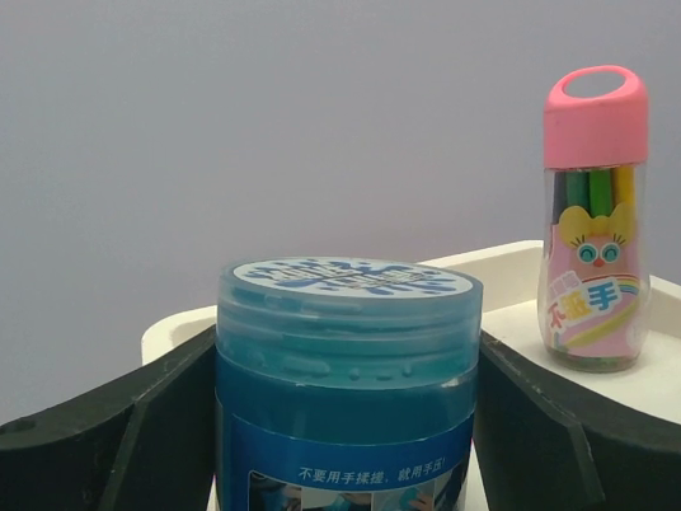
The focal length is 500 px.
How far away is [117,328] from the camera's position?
0.894 ft

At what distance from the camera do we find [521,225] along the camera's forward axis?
0.360m

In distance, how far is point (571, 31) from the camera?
1.162 feet

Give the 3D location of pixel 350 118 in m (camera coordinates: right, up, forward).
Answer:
(0.006, 0.082, 0.303)

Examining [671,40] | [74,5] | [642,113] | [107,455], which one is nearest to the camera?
[107,455]

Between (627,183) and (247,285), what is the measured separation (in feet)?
0.590

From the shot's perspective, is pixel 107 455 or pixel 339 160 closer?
pixel 107 455

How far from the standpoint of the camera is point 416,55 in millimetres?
316

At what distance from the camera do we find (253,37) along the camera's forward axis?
28.5 cm

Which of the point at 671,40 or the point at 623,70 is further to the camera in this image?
the point at 671,40

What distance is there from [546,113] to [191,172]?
0.184 m

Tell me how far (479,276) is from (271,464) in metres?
0.241

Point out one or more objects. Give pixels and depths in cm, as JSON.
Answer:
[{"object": "jar", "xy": [596, 219], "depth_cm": 21.4}]

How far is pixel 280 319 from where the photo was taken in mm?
101

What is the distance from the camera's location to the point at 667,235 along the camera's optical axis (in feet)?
1.347

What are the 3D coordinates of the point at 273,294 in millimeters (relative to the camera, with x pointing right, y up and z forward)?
(-14, -8, 102)

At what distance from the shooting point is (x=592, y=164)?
0.210 m

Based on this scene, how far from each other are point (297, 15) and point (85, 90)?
124 mm
